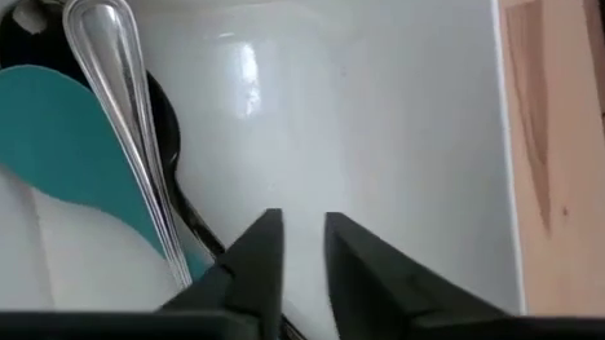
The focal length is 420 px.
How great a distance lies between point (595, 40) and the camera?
203 millimetres

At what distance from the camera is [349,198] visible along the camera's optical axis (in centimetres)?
17.7

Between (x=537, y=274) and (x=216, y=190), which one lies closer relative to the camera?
(x=216, y=190)

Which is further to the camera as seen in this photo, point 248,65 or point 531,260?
point 531,260

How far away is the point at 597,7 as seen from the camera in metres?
0.202

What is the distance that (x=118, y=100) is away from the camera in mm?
139

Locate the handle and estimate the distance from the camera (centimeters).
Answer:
[292, 339], 14.3 centimeters

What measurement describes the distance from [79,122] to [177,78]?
39mm

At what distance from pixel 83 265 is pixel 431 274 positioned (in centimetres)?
13.2

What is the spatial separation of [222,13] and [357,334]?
0.128 meters

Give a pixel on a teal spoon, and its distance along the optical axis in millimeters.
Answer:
(47, 144), 140 millimeters

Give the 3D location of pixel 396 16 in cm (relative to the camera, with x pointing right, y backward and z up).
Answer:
(3.8, -17.6, 6.4)

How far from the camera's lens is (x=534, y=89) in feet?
0.647

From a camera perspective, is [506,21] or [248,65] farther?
[506,21]

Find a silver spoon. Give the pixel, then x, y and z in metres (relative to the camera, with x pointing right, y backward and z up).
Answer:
[118,65], at (-0.064, -0.139, 0.036)

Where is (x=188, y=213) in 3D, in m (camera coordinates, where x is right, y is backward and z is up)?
(-0.043, -0.155, -0.016)

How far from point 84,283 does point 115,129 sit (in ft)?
0.202

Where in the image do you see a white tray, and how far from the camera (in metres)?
(409, 116), 0.182 metres

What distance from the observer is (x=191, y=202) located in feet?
0.525

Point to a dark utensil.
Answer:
(27, 27)

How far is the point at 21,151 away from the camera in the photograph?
14.1 centimetres

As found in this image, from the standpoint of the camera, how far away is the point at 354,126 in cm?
17.6
